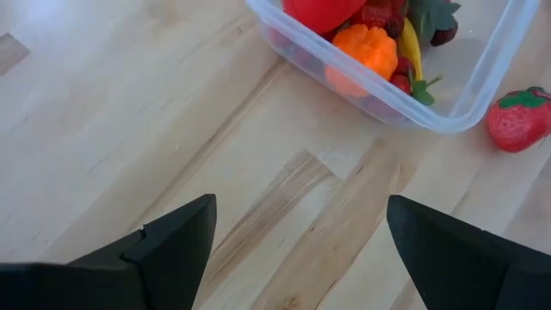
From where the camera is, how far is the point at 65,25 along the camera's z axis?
20.9 cm

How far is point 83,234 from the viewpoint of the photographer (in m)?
0.19

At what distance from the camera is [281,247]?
0.21 metres

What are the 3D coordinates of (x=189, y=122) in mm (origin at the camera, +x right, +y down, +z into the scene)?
(-67, -27, 212)

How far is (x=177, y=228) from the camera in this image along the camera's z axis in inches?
2.96

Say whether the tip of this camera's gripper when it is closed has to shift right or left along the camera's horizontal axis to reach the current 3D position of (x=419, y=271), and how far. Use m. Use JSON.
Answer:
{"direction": "right", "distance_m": 0.034}

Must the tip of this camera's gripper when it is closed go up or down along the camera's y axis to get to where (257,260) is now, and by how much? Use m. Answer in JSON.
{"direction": "down", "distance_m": 0.056}

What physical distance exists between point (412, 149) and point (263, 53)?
0.15 meters

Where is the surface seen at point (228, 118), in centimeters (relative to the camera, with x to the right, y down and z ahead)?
(-3.8, -3.1, 21.6)

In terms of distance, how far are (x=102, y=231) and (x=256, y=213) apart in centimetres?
10.9

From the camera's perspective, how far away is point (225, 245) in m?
0.20

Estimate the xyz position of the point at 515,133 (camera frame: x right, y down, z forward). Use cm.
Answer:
(18.9, -2.0, 22.0)

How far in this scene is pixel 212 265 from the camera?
0.662ft

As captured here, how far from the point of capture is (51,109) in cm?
20.0

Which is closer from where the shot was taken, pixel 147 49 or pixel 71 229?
pixel 71 229

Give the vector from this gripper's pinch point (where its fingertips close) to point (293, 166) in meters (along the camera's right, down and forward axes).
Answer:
(0.002, -0.013, 0.109)

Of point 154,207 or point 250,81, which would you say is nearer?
point 154,207

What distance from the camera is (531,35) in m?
0.27

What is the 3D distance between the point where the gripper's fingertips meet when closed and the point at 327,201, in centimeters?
11.3

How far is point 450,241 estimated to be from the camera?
0.239 ft

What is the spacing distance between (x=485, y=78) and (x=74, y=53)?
28.9 cm

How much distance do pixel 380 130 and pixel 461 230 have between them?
0.548 ft

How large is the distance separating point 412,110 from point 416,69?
8.8cm
